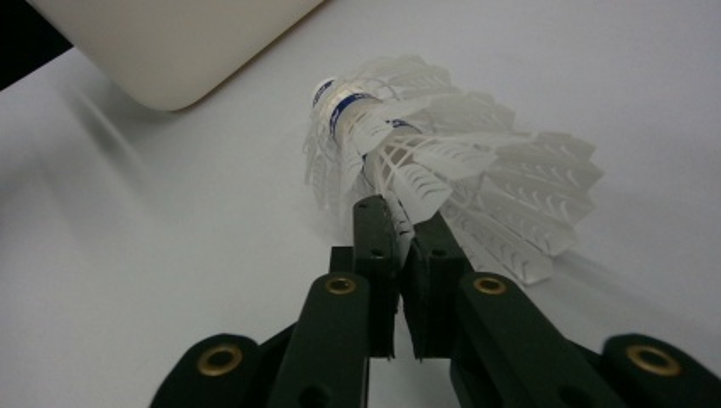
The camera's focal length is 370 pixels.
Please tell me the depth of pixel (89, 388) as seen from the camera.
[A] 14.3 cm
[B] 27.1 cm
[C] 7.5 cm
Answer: [A]
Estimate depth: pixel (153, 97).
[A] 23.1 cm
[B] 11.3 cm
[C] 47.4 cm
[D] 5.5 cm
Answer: [A]
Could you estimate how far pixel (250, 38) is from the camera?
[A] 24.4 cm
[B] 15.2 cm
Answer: [A]
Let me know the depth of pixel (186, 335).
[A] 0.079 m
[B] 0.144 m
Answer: [B]
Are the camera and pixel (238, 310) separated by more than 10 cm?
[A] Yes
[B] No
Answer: [A]
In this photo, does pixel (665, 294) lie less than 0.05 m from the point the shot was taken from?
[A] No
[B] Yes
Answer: [A]
